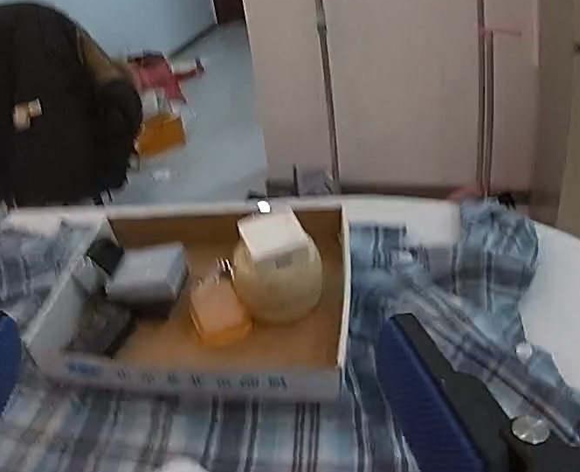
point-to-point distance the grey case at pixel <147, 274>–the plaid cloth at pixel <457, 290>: 0.26 m
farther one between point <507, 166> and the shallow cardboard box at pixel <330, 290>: point <507, 166>
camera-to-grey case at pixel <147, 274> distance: 0.44 m
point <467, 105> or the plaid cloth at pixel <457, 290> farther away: point <467, 105>
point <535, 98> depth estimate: 1.56 m
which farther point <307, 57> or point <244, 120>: point <244, 120>
